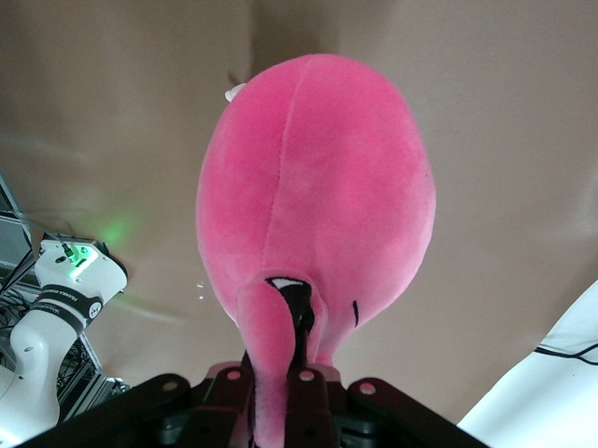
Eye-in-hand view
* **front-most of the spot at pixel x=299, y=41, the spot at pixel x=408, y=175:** the spot at pixel x=408, y=175
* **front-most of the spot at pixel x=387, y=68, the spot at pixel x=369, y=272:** the spot at pixel x=369, y=272
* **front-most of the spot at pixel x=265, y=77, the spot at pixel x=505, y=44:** the spot at pixel x=265, y=77
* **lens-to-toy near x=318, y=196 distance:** 0.153 m
